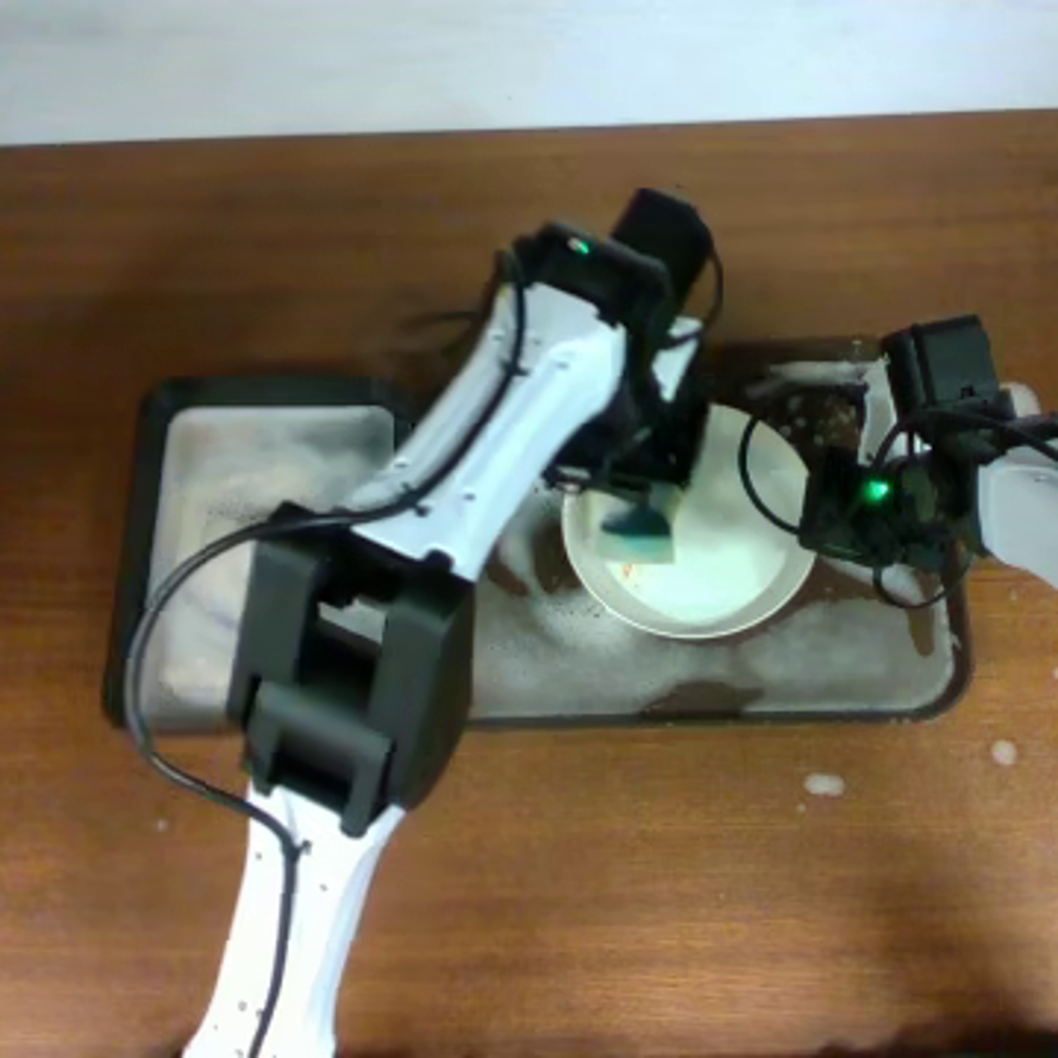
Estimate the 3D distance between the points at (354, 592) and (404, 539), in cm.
5.2
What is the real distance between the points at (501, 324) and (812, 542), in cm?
30.2
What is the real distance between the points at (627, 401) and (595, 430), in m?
0.04
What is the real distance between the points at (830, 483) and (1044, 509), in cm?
23.5
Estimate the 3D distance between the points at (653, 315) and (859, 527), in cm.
24.6
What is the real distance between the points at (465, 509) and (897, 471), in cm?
35.1
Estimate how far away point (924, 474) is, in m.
0.72
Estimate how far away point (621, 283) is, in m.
0.66
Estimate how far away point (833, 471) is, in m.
0.86
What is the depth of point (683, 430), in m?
0.83
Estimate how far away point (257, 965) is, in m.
0.63
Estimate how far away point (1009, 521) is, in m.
0.67
